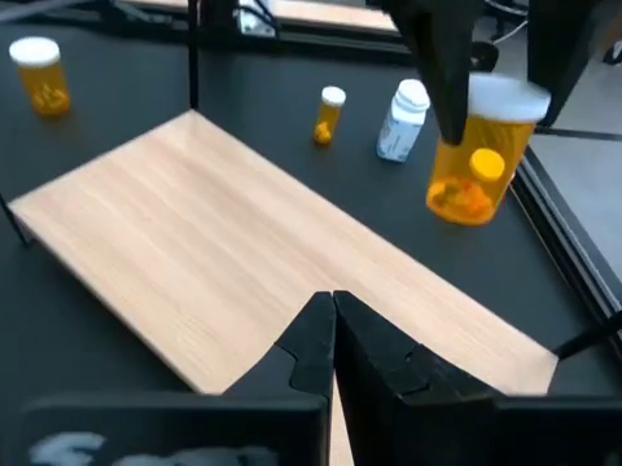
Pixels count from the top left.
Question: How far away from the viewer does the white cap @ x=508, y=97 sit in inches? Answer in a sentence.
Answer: The white cap @ x=508, y=97 sits 7.9 in from the camera.

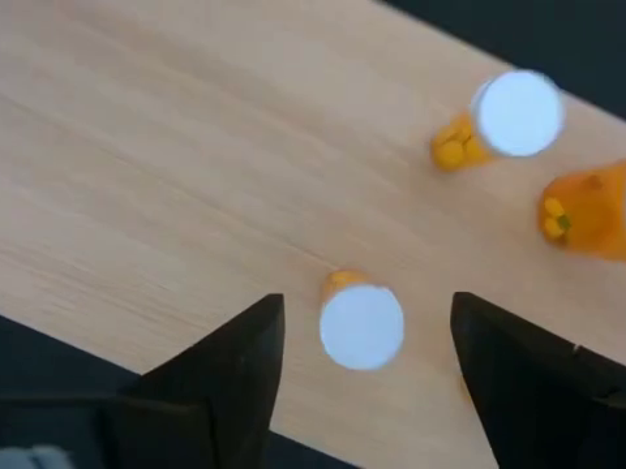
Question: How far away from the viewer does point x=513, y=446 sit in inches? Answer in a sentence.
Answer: Point x=513, y=446 sits 3.0 in from the camera.

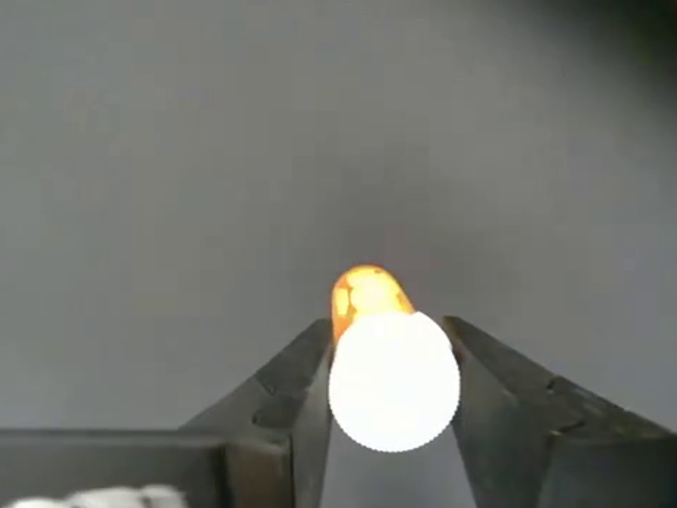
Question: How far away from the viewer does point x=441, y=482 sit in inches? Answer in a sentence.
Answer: Point x=441, y=482 sits 7.3 in from the camera.

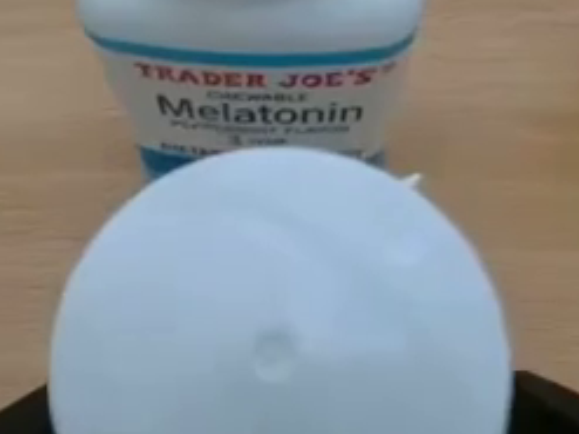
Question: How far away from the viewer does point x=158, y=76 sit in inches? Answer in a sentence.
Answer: Point x=158, y=76 sits 4.5 in from the camera.

